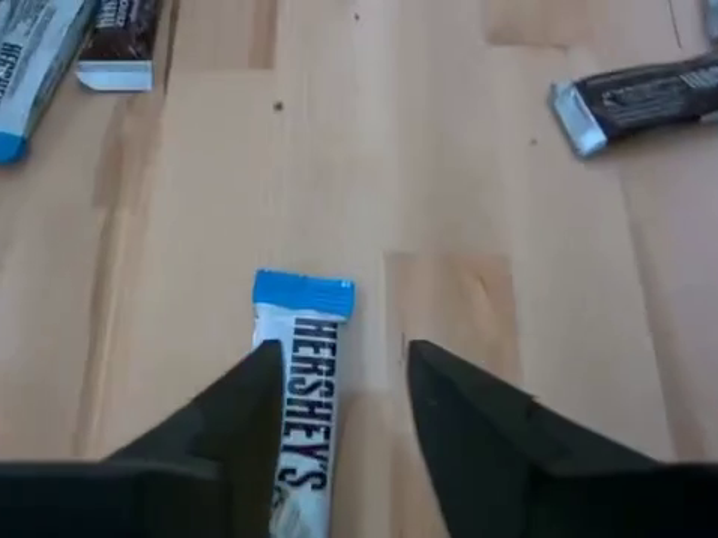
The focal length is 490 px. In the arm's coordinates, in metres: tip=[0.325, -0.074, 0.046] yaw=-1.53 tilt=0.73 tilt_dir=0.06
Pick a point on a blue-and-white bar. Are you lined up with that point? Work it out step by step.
Blue-and-white bar: at (305, 405)
Where the gripper would land, going straight down: (339, 389)
Offset right in the picture ≈ -0.010 m
Offset up in the picture ≈ -0.006 m
Picture right, in the arm's axes = (cos(yaw), sin(yaw)) = (cos(-1.53), sin(-1.53)) = (0.041, -0.999)
Picture up, in the arm's axes = (-sin(yaw), cos(yaw)) = (0.999, 0.041)
Move = offset right × picture right + offset up × picture up = -0.010 × (0.041, -0.999) + (-0.006) × (0.999, 0.041) = (-0.006, 0.010) m
Goal = tip + move = (0.325, -0.074) + (-0.006, 0.010) = (0.319, -0.064) m
Distance to move = √((-0.006)² + 0.010²) = 0.012 m
Lined up (within 0.02 m)? 0.012 < 0.02, so yes
